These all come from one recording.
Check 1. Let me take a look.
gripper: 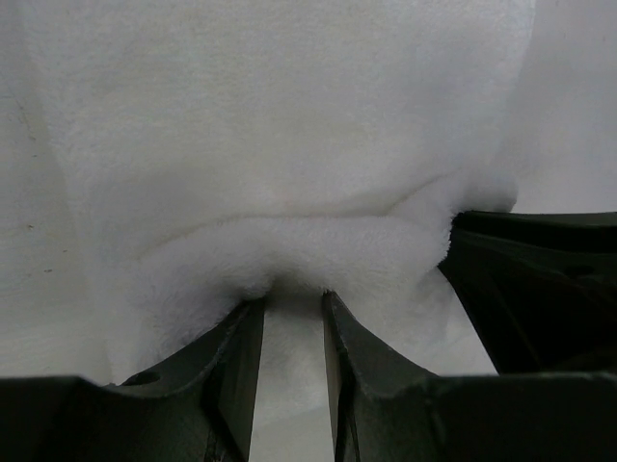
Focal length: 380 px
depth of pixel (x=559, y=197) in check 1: 30.8 centimeters
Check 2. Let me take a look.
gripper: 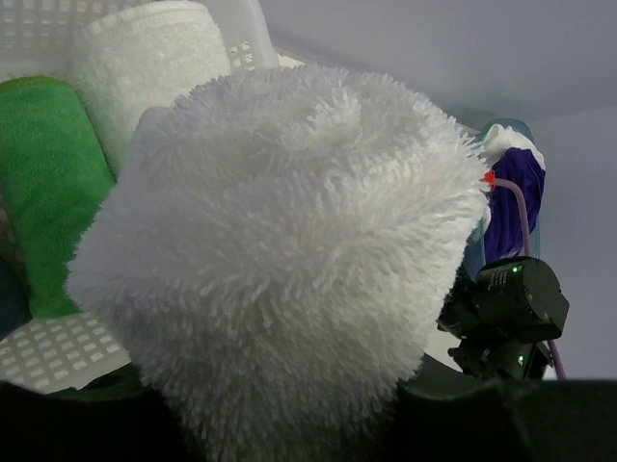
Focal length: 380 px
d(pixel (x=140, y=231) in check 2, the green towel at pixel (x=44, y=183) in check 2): 21.2 centimeters
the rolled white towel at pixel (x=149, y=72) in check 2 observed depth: 26.1 centimeters
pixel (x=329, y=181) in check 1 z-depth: 15.2 centimeters
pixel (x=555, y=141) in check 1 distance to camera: 27.2 centimeters
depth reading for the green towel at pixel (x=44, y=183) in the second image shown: 23.4 centimeters
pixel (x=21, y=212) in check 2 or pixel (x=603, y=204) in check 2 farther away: pixel (x=603, y=204) in check 2
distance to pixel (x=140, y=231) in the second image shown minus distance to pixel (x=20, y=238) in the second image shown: -16.9 centimeters
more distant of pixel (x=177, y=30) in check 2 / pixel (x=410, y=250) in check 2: pixel (x=177, y=30) in check 2
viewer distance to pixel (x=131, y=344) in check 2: 7.0 centimeters
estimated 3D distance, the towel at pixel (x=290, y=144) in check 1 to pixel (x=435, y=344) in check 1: 16.2 centimeters
